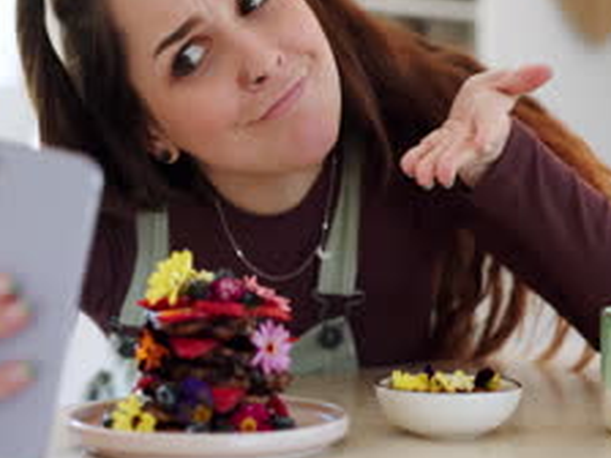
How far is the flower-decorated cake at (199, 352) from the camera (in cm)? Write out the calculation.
Edge pixels: (105, 420), (294, 420)
Physical size ≈ 12.0 cm
Apparent size = 294 - 105 = 189 px
Focal length ≈ 1460 px
Depth = focal length × physical size / apparent size = 1460 × 12.0 / 189 = 92.7 cm
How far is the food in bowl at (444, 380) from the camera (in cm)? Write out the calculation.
Edge pixels: (384, 380), (504, 381)
Physical size ≈ 8.2 cm
Apparent size = √((504 - 384)² + (381 - 380)²) = 120 px
Depth = focal length × physical size / apparent size = 1460 × 8.2 / 120 = 99.8 cm
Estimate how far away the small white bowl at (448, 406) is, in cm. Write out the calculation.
Edge pixels: (375, 396), (521, 400)
Physical size ≈ 9.7 cm
Apparent size = √((521 - 375)² + (400 - 396)²) = 146 px
Depth = focal length × physical size / apparent size = 1460 × 9.7 / 146 = 97.0 cm
